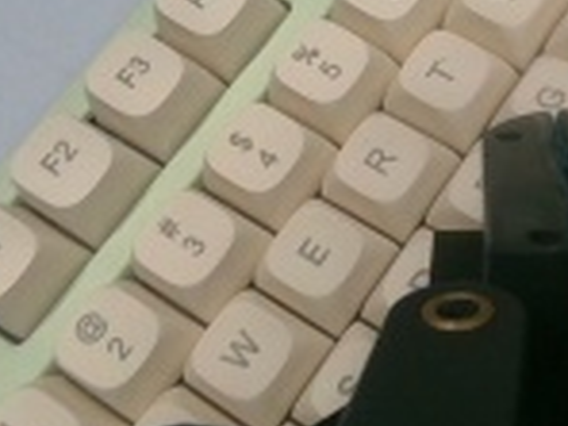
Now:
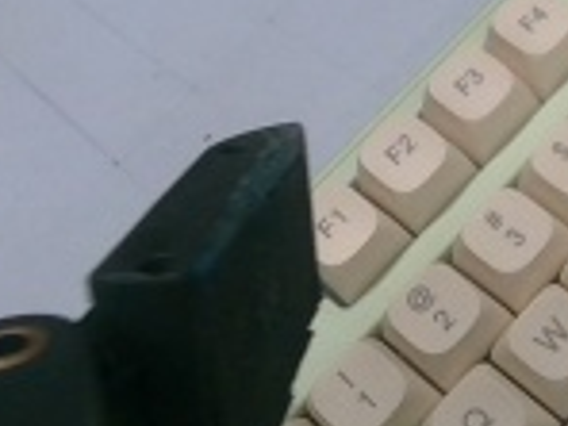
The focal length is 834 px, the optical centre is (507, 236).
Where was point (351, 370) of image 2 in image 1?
[15, 420]
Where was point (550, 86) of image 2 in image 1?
[235, 65]
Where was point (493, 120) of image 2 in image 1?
[167, 112]
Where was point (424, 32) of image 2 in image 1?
[124, 6]
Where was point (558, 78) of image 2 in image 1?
[244, 55]
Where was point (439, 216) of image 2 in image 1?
[120, 225]
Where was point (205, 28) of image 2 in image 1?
out of view
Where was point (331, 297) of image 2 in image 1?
out of view
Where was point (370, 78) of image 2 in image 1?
[66, 64]
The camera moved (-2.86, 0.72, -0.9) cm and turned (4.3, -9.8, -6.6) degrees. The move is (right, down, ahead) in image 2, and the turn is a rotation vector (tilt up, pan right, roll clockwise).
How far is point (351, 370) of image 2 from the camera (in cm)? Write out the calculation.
In image 1: (15, 420)
Lens distortion: small
Corrected for the turn = (15, 420) rotated by (-4.3, 9.8, 6.6) degrees = (165, 422)
Disparity in x = 165 - 351 = -186 px
Pixels from centre = 165 - 507 = -342 px
Depth = (focal length * move right - pixels from centre * move ahead) / disparity = (834 * (-2.86) - (-342) * (-0.9)) / (-186) = (-2385.24 - 307.8) / (-186) = -2693.04 / (-186) = 14.5 cm
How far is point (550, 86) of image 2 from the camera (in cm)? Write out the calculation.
In image 1: (235, 65)
Lens distortion: small
Corrected for the turn = (235, 65) rotated by (-4.3, 9.8, 6.6) degrees = (405, 114)
Disparity in x = 405 - 550 = -145 px
Pixels from centre = 405 - 507 = -102 px
Depth = (focal length * move right - pixels from centre * move ahead) / disparity = (834 * (-2.86) - (-102) * (-0.9)) / (-145) = (-2385.24 - 91.8) / (-145) = -2477.04 / (-145) = 17.1 cm
